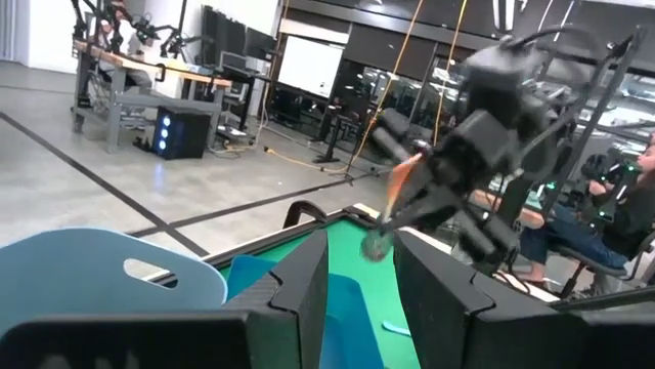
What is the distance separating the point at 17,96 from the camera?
3383 millimetres

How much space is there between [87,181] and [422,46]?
4.072 meters

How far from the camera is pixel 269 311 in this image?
0.058m

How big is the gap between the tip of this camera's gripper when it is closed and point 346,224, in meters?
0.755

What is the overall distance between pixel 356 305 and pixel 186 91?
3.491m

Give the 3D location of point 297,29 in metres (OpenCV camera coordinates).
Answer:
(-0.513, -2.420, 5.049)

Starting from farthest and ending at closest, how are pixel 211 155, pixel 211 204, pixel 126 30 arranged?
1. pixel 211 155
2. pixel 126 30
3. pixel 211 204

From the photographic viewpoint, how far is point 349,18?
4741 mm

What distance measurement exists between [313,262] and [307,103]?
537.4 centimetres

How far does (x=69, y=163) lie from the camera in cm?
242.7

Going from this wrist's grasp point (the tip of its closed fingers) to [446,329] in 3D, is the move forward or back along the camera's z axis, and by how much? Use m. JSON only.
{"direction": "back", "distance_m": 0.040}

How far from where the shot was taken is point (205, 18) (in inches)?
135.24

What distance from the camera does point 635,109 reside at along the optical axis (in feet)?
12.452

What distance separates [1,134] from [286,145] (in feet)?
9.853

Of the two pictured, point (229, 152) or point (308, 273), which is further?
point (229, 152)

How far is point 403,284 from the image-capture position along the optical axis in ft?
0.310

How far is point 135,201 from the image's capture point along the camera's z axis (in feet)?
7.305

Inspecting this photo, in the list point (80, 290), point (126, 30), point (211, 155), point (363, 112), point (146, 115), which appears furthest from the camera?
point (363, 112)

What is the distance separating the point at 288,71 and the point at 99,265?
5.300 meters

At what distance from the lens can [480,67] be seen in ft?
1.079

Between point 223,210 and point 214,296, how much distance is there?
7.442 feet

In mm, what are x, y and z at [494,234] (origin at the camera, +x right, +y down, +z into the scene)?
(161, 46, 324)

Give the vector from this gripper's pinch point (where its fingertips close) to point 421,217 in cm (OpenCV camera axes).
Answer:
(7.7, 1.0, 21.2)

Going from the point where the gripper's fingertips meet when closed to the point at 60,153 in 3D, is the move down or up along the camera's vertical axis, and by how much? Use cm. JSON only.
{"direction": "up", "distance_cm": 28.6}

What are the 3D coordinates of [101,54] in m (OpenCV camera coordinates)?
(-1.837, -1.065, 2.632)

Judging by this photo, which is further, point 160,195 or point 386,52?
point 386,52

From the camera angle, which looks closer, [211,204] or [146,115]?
[211,204]
